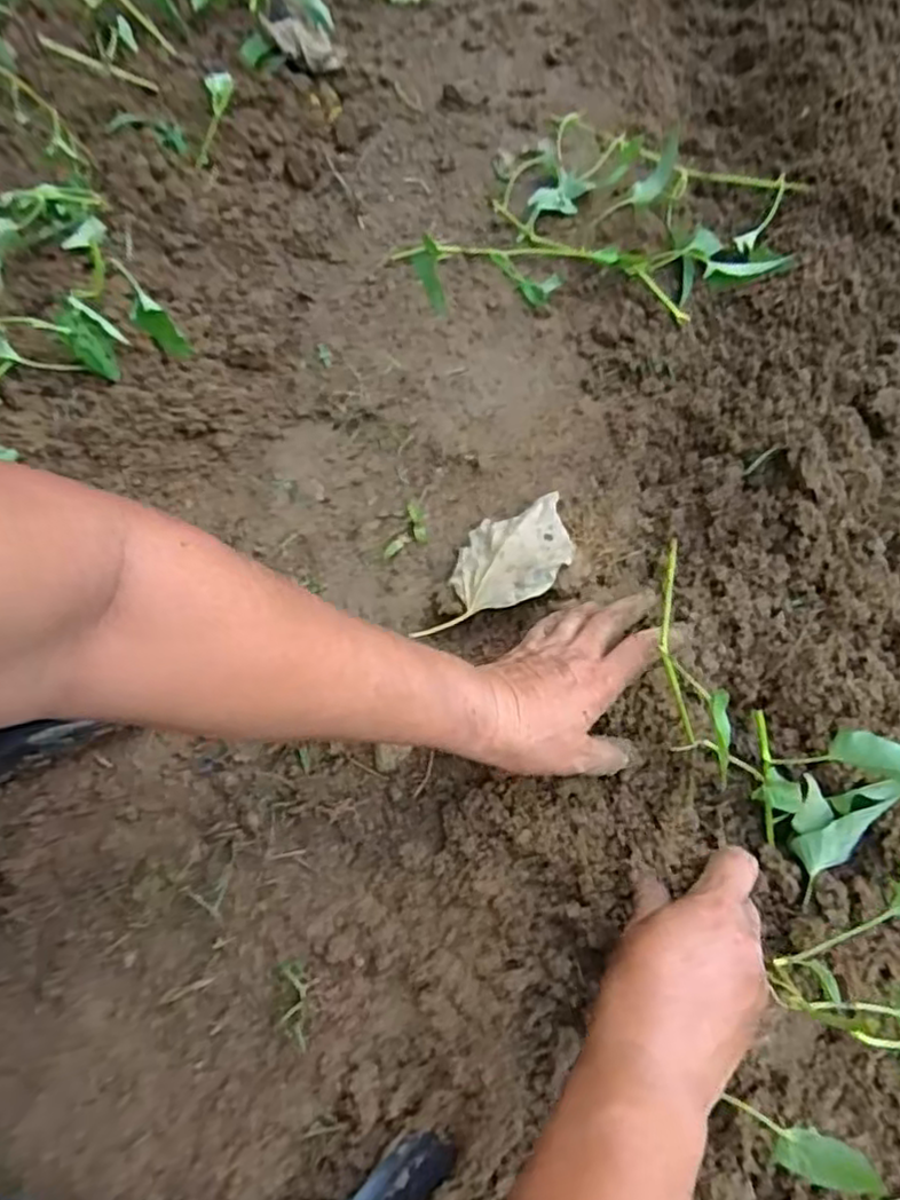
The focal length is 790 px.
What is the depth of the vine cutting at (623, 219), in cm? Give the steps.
Opposite edges: (424, 235), (792, 265)
Real span ~ 31.9 cm
Apparent span = sqrt((792 - 424)**2 + (265 - 235)**2) = 369 px
Distance from the camera = focal length * real span / apparent span = 790 * 31.9 / 369 = 68.3 cm
